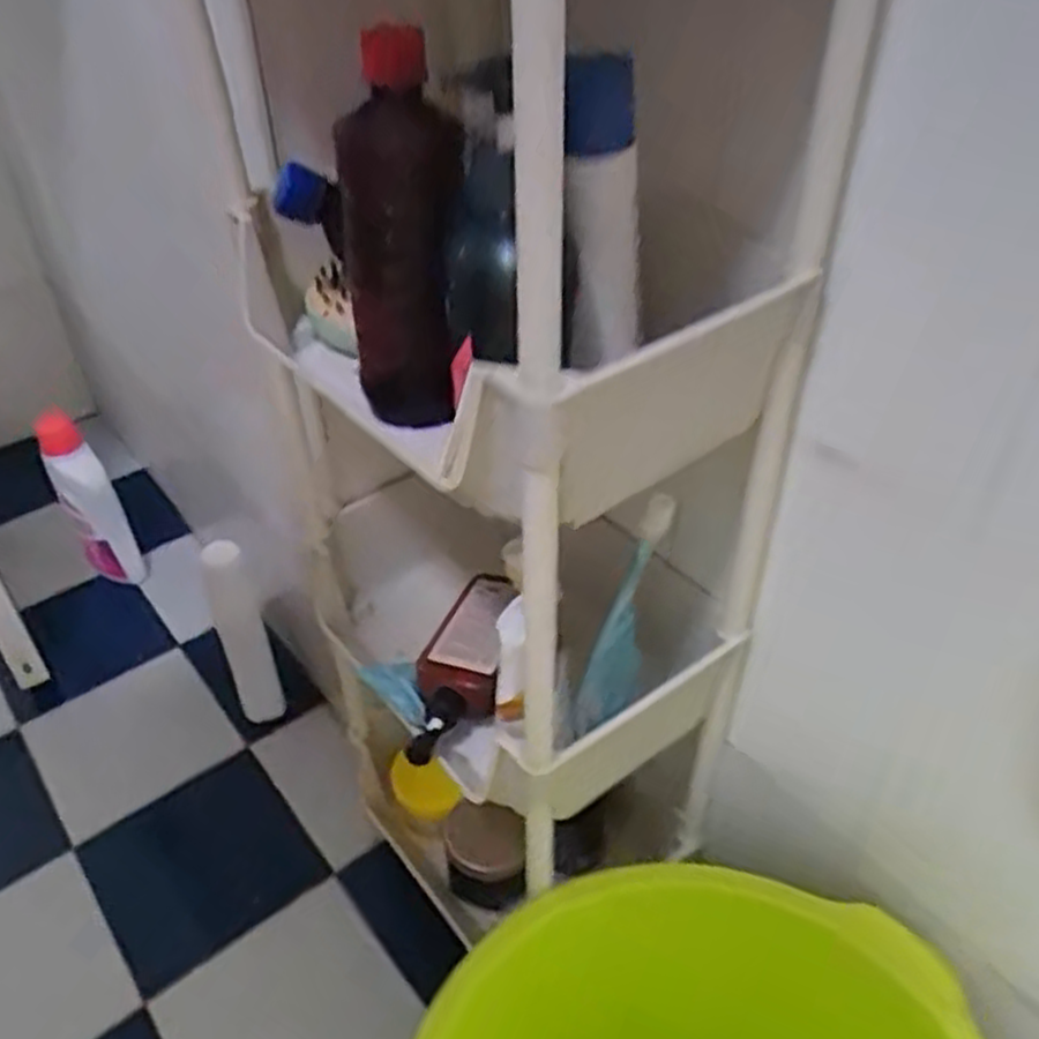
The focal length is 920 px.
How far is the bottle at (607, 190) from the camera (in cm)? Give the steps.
Edge pixels: (599, 51), (605, 365)
Physical span ≈ 16.3 cm
Span in pixels = √((605 - 599)² + (365 - 51)²) = 314 px
Depth = focal length · physical span / span in pixels = 920 · 16.3 / 314 = 47.8 cm
